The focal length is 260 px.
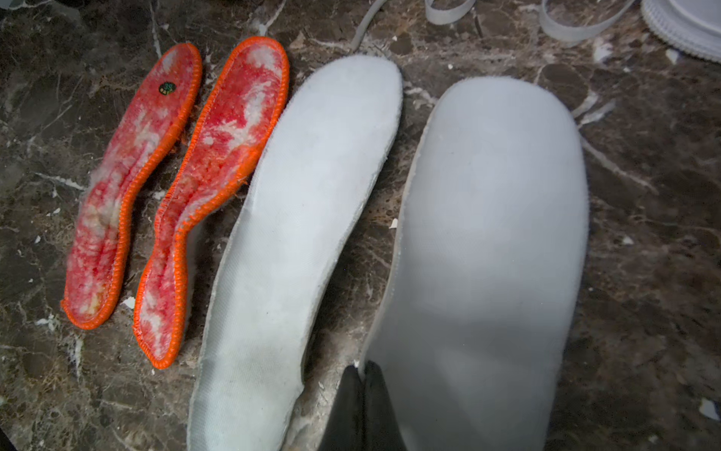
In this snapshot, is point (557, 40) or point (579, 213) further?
point (557, 40)

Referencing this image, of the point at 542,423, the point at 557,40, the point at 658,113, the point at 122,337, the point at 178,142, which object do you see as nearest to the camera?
the point at 542,423

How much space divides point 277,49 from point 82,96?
0.243 m

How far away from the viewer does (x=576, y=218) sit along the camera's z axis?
4.87 inches

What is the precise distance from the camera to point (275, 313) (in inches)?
5.65

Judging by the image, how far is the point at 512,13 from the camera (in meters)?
0.165

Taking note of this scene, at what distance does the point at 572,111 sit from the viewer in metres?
0.143

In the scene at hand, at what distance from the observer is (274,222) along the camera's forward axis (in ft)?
0.506

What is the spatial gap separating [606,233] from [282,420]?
0.189 meters

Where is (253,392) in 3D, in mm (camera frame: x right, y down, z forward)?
(-60, 87, 140)

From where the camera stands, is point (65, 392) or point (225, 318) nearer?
point (225, 318)

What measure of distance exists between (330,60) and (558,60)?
14.6cm

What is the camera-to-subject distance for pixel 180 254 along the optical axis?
6.10 inches

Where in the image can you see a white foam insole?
(489, 253)

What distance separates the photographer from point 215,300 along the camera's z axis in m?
0.148

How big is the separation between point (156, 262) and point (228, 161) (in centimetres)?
7.9

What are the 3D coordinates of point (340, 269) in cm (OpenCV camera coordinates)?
(-1.3, 2.5, 15.7)

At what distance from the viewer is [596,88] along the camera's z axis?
5.62 inches
